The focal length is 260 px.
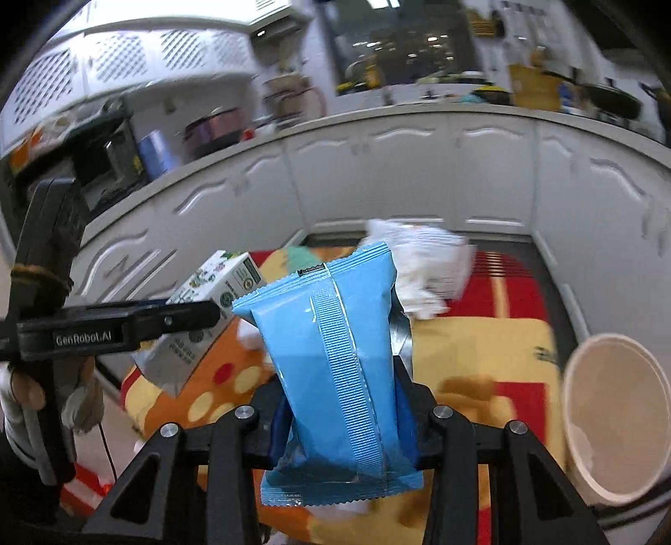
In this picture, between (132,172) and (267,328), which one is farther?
(132,172)

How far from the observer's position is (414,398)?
8.3cm

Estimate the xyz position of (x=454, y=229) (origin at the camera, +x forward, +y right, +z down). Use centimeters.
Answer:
(129.9, 65.6, -37.6)

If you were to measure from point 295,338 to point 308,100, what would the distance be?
2055 mm

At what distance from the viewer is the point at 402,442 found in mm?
79

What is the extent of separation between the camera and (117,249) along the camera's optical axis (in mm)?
566

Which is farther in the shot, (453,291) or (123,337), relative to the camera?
(453,291)

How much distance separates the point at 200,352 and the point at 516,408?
0.25 m

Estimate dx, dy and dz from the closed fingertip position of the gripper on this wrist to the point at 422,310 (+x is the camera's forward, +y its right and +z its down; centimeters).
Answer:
(12.0, 8.5, -2.4)

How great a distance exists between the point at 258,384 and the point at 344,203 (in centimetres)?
135.3

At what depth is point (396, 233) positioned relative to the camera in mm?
286

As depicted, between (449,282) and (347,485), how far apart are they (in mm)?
236

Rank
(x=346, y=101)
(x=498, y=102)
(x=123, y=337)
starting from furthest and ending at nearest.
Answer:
1. (x=346, y=101)
2. (x=498, y=102)
3. (x=123, y=337)

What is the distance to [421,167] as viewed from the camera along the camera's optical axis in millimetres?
1143

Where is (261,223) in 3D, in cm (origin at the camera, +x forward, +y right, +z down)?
(121.4, -37.7, -37.0)

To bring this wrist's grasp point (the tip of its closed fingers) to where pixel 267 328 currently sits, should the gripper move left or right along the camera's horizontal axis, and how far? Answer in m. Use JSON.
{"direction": "left", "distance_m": 0.027}

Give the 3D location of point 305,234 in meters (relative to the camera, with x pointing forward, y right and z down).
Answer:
(1.617, -0.201, -0.407)

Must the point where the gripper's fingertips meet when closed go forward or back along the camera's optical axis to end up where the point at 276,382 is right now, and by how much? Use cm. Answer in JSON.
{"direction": "back", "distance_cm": 3.4}

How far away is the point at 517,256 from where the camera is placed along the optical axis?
108.1 centimetres

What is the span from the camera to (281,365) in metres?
0.09

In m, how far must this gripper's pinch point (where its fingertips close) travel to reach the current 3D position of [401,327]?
0.04

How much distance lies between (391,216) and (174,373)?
4.672 ft

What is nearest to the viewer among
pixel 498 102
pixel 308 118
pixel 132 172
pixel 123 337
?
pixel 123 337

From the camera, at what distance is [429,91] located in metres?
1.16

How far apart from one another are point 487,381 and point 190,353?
0.23 meters

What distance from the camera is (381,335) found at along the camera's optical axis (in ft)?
0.31
